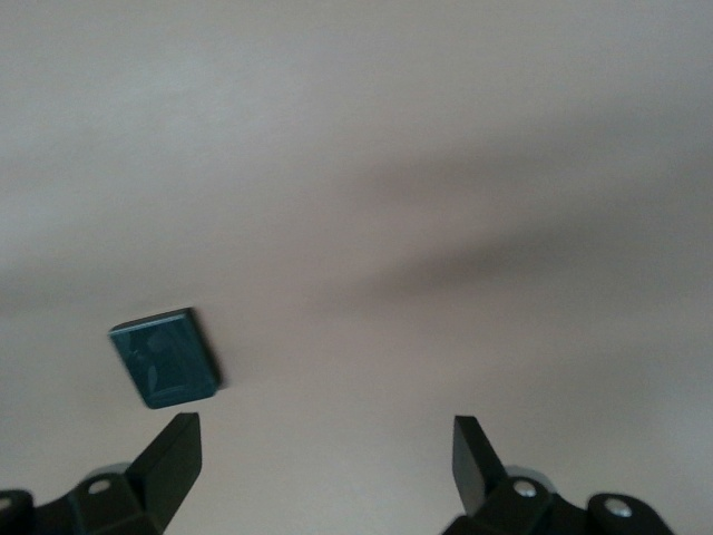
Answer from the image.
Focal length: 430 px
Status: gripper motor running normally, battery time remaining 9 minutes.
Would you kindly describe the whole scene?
A small, dark teal block-like object with a glossy face rests on a plain, pale surface with soft shadows across it. Two black gripper fingers with metal fasteners reach in from the bottom left and bottom right. Nothing else is on the surface.
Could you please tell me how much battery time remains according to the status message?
9 minutes
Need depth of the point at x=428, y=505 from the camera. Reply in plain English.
18 inches.
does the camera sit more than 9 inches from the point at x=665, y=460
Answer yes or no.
yes
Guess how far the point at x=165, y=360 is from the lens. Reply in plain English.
About 15 inches.
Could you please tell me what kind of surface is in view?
A plain, pale greyish surface
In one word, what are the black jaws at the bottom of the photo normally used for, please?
Gripping
